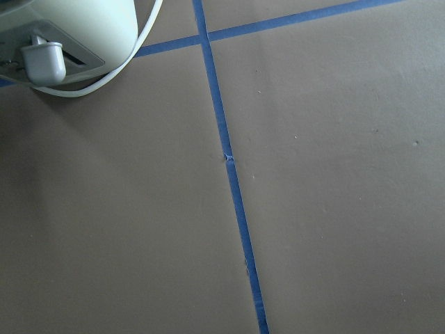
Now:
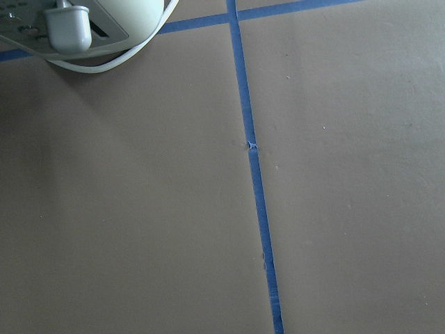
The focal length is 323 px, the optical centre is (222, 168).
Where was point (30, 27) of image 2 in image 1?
[10, 61]
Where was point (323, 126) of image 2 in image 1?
[295, 136]
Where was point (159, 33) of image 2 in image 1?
[136, 56]
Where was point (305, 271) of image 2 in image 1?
[286, 275]
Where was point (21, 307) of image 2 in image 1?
[15, 324]
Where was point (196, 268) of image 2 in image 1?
[182, 277]
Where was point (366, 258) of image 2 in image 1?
[343, 259]
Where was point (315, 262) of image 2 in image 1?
[295, 266]
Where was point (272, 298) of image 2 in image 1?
[256, 302]
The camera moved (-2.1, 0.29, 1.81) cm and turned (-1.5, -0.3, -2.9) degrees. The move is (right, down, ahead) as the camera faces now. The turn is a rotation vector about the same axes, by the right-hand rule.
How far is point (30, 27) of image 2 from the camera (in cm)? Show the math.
Same point in image 1: (10, 61)
Lens distortion: small
With the camera's turn undone = (10, 61) rotated by (1.5, 0.3, 2.9) degrees = (16, 41)
Disparity in x = 16 − 30 = -14 px
Pixels from centre = 16 − 222 = -206 px
Depth = (focal length × move right − pixels from centre × move ahead) ÷ disparity = (323 × (-2.1) − (-206) × 1.81) ÷ (-14) = (-678.3 − (-372.86)) ÷ (-14) = -305.44 ÷ (-14) = 21.8 cm
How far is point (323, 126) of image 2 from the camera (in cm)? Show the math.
Same point in image 1: (295, 136)
Lens distortion: small
With the camera's turn undone = (295, 136) rotated by (1.5, 0.3, 2.9) degrees = (299, 131)
Disparity in x = 299 − 323 = -24 px
Pixels from centre = 299 − 222 = 77 px
Depth = (focal length × move right − pixels from centre × move ahead) ÷ disparity = (323 × (-2.1) − 77 × 1.81) ÷ (-24) = (-678.3 − 139.37) ÷ (-24) = -817.67 ÷ (-24) = 34.1 cm
